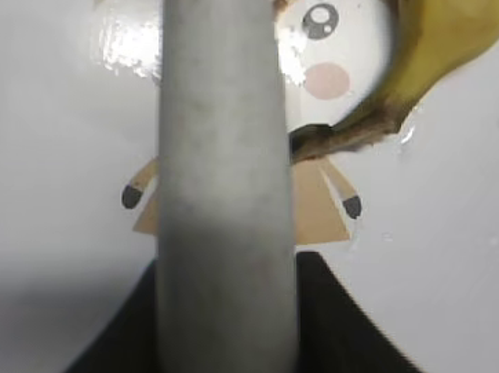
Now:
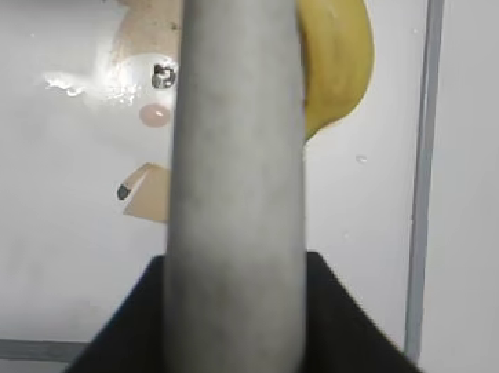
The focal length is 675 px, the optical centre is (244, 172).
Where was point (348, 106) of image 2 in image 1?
[490, 34]
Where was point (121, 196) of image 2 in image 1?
[129, 203]
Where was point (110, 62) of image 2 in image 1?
out of view
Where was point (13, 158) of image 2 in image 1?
out of view
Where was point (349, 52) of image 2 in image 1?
out of view
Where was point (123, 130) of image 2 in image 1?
[126, 98]
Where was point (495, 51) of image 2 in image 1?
out of view
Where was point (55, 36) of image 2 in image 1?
out of view
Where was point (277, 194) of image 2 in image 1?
moved
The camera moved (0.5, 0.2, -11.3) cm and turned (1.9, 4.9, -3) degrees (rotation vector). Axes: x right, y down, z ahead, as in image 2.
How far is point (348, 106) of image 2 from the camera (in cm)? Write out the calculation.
Same point in image 1: (490, 34)
Lens distortion: small
Without the rotation = (490, 34) rotated by (-1.9, -4.9, 3) degrees = (431, 72)
Parallax in x = 431 - 348 = 83 px
Pixels from centre = 431 - 244 = 187 px
Depth = (focal length * move right - pixels from centre * move ahead) / parallax = (675 * 0.5 - 187 * (-11.3)) / 83 = (337.5 - (-2113.1)) / 83 = 2450.6 / 83 = 29.5 cm
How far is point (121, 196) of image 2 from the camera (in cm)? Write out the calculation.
Same point in image 1: (129, 203)
Lens distortion: small
Without the rotation = (129, 203) rotated by (-1.9, -4.9, 3) degrees = (66, 219)
Parallax in x = 66 - 121 = -55 px
Pixels from centre = 66 - 244 = -178 px
Depth = (focal length * move right - pixels from centre * move ahead) / parallax = (675 * 0.5 - (-178) * (-11.3)) / (-55) = (337.5 - 2011.4) / (-55) = -1673.9 / (-55) = 30.4 cm
